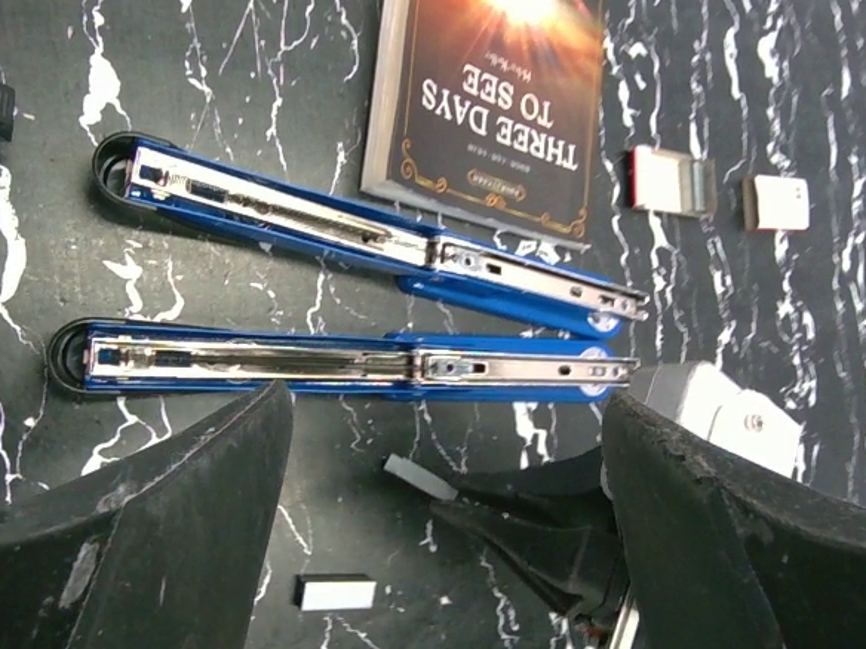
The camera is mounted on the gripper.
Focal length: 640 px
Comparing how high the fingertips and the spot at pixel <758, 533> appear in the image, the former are higher.
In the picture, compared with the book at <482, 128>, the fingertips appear lower.
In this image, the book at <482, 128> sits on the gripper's right.
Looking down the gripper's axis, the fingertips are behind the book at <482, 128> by 8 inches.
